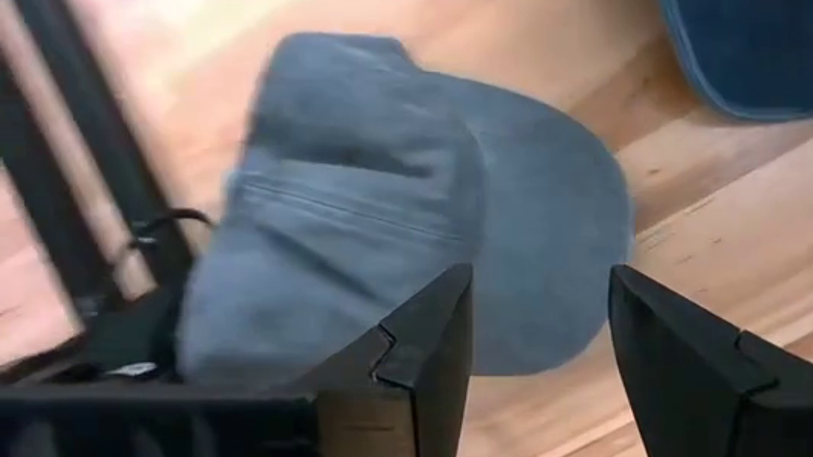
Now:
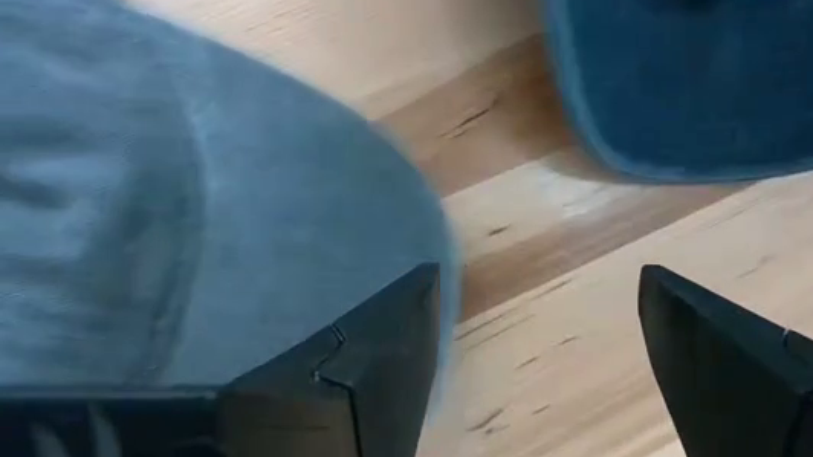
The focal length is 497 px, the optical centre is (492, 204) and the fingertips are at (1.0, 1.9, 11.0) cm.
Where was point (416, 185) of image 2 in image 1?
[597, 147]
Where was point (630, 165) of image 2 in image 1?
[751, 112]
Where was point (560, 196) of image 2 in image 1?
[698, 142]
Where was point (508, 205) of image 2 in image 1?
[661, 153]
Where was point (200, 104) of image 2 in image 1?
[471, 117]
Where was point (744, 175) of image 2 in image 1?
out of view
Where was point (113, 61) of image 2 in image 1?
[423, 103]
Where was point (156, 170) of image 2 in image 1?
[463, 155]
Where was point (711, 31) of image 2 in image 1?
[804, 1]
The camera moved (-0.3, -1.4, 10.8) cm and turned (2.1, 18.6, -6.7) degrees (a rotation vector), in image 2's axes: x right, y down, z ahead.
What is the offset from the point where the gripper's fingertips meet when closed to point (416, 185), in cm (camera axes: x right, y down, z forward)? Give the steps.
Match in image 1: (597, 147)
Lens distortion: small
Corrected for the turn = (597, 147) rotated by (-2.1, -18.6, 6.7) degrees = (439, 169)
Disparity in x = 439 − 416 = 23 px
Pixels from centre = 439 − 492 = -53 px
Depth = (focal length × move right − pixels from centre × move ahead) / disparity = (497 × (-0.3) − (-53) × 10.8) / 23 = (-149.1 − (-572.4)) / 23 = 423.3 / 23 = 18.4 cm
Right of the camera = (x − centre x) × depth / focal length = (416 − 492) × 18.4 / 497 = -2.8 cm
Down from the camera = (y − centre y) × depth / focal length = (185 − 204) × 18.4 / 497 = -0.7 cm
From the fingertips = (right, down, depth) − fingertips = (-2.8, -0.7, 18.4) − (1.0, 1.9, 11.0) = (-3.8, -2.6, 7.4) cm
Between the fingers? no
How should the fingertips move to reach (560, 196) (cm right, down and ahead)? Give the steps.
Match in image 1: (698, 142)
Lens distortion: small, but the parallax is too slight for a reliable depth
Estimated depth ≈ 20.5 cm
Right of the camera = (x − centre x) × depth / focal length = (560 − 492) × 20.5 / 497 = 2.8 cm
Down from the camera = (y − centre y) × depth / focal length = (196 − 204) × 20.5 / 497 = -0.3 cm
From the fingertips = (right, down, depth) − fingertips = (2.8, -0.3, 20.5) − (1.0, 1.9, 11.0) = (1.8, -2.2, 9.5) cm
Between the fingers? no
